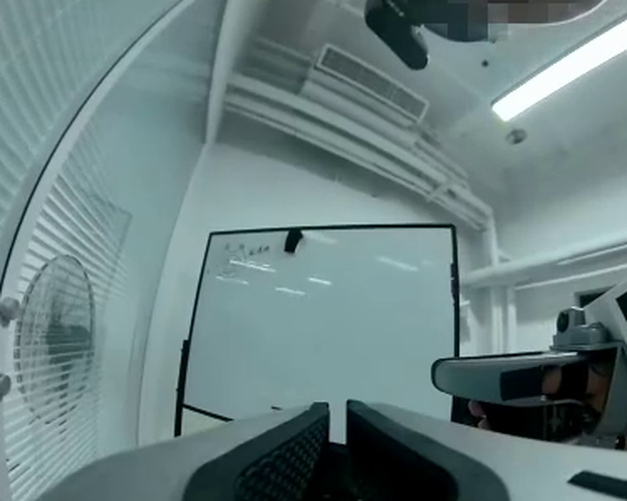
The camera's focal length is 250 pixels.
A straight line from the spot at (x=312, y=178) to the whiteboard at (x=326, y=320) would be 1.37 m long.
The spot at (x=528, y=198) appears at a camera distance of 2.10 m.
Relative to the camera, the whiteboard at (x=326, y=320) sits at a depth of 0.94 m.
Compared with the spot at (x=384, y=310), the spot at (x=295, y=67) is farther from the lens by 0.79 m.
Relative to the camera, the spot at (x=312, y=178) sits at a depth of 2.01 m.
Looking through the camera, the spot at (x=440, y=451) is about 0.06 m away.
